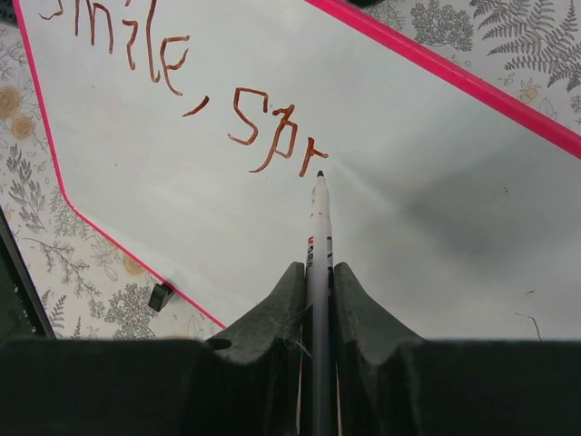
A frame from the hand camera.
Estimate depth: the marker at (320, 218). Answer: 6.2 in
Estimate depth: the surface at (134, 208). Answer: 13.2 in
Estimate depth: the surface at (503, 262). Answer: 6.9 in
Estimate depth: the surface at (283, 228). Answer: 9.8 in
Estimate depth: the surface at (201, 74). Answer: 8.5 in
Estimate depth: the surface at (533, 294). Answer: 7.0 in
